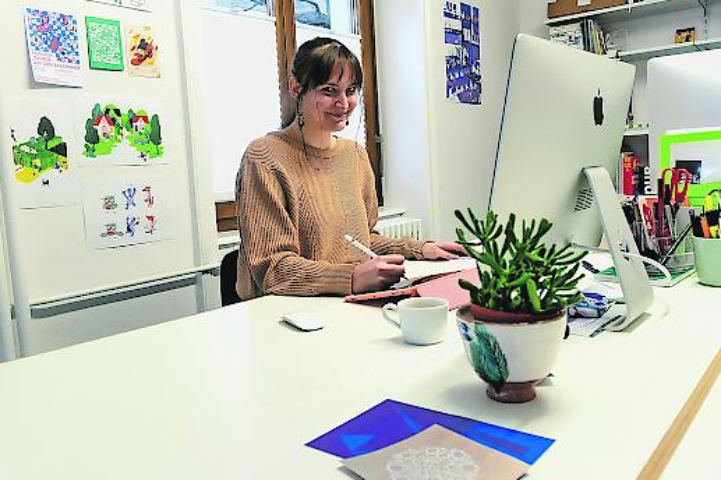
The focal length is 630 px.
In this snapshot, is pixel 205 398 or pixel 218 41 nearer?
pixel 205 398

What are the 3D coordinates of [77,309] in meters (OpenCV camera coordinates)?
(-0.87, 0.21, 1.95)

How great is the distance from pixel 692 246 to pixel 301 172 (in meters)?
0.93

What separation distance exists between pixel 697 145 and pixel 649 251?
271 mm

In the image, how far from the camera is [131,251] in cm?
207

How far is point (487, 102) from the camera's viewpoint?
375 cm

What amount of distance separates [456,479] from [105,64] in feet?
6.05

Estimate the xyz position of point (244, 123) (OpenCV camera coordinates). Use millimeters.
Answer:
(-501, -504, 2719)

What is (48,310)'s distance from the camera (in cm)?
188

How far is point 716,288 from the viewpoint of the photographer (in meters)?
1.21

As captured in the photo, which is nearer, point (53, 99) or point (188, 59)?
point (53, 99)

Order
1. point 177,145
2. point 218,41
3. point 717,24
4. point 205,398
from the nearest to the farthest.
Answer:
point 205,398 → point 177,145 → point 218,41 → point 717,24

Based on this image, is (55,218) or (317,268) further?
(55,218)

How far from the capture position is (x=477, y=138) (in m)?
3.67

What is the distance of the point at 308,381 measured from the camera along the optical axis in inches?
31.7

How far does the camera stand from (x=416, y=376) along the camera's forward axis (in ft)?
2.66

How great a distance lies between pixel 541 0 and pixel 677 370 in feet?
11.9

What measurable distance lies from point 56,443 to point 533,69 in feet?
2.52

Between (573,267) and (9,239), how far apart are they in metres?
1.61

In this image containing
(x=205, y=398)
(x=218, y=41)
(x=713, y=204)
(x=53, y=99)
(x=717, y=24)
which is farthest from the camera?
(x=717, y=24)

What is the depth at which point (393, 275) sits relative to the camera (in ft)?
4.21

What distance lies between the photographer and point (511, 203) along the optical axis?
0.95 meters

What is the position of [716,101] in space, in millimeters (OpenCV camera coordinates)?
(840, -328, 1481)
